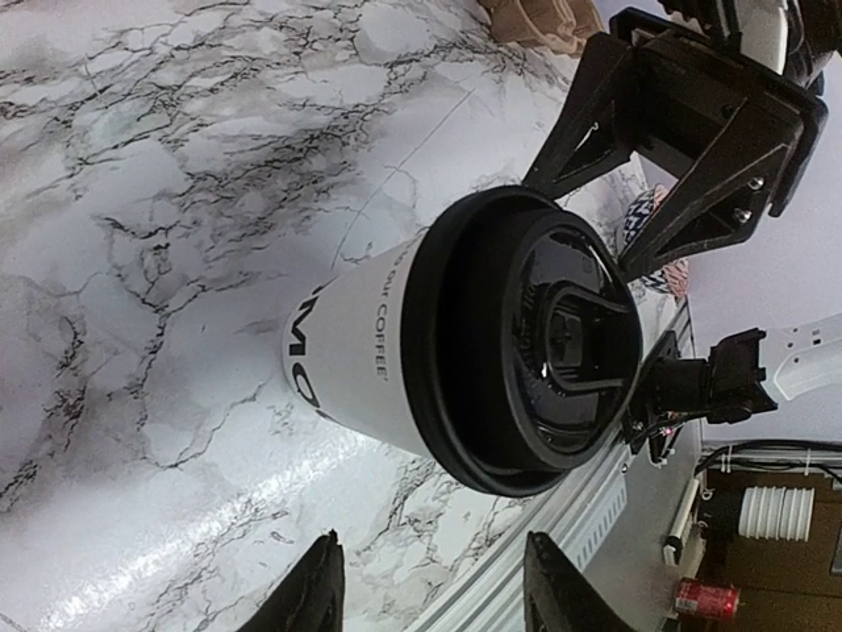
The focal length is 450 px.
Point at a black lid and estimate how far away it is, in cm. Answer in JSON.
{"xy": [521, 342], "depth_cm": 9.8}
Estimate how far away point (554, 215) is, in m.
0.110
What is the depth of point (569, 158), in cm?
16.2
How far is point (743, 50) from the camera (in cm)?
11.7
